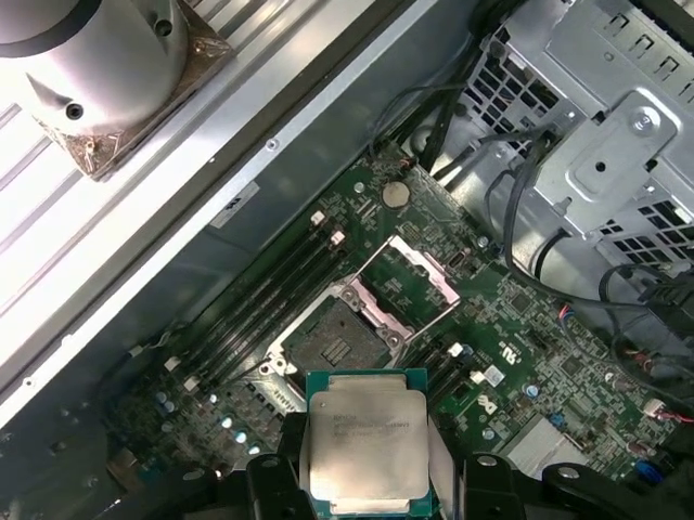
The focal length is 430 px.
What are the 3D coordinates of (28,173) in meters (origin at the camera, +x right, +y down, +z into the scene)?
(-0.263, -0.076, 0.355)

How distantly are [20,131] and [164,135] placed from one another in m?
0.124

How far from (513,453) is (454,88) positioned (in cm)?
27.1

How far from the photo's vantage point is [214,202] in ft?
0.577

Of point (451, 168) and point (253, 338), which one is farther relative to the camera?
point (451, 168)

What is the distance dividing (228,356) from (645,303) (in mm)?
285

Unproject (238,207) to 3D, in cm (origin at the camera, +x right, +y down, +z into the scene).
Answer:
(-5.4, -2.9, 21.8)

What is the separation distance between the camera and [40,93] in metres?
0.300

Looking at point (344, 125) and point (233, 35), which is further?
point (233, 35)

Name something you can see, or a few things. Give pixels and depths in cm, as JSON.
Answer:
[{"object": "cpu cover", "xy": [411, 284], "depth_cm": 32.0}]

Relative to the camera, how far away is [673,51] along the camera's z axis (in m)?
0.244

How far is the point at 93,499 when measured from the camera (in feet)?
0.846

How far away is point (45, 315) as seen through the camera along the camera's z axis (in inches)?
13.68

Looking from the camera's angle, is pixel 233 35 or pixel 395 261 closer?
pixel 395 261

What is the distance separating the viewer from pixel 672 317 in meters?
0.257

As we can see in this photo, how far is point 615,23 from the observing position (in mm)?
246

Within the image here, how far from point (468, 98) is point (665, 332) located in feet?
0.735

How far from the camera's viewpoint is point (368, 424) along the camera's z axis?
6.07 inches
